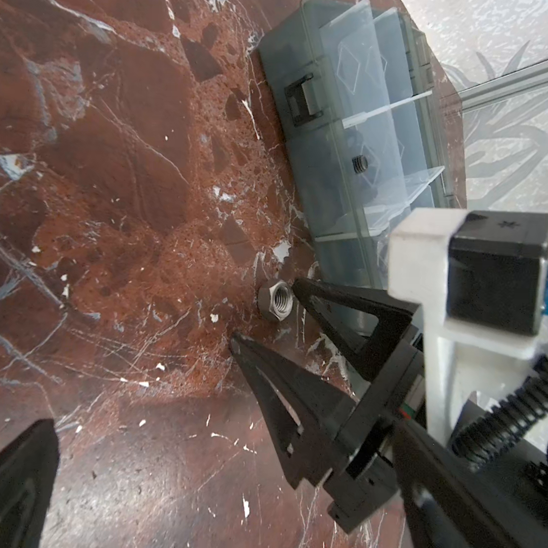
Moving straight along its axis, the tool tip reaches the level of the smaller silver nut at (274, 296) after 122 mm.
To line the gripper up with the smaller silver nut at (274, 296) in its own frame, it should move 33 mm to the right and 36 mm down.
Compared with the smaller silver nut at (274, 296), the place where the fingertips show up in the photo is lower.
